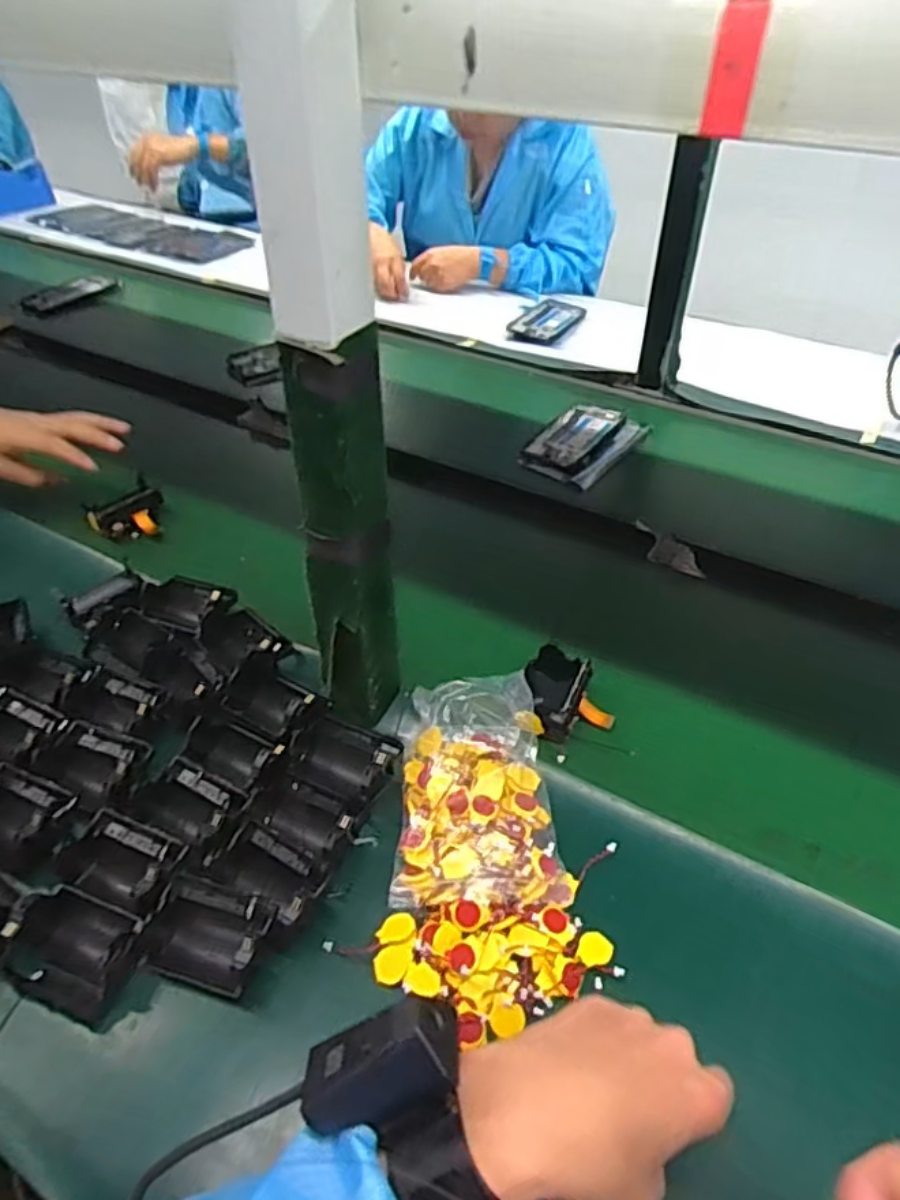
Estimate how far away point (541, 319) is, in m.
1.24
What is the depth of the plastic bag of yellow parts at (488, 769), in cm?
52.3
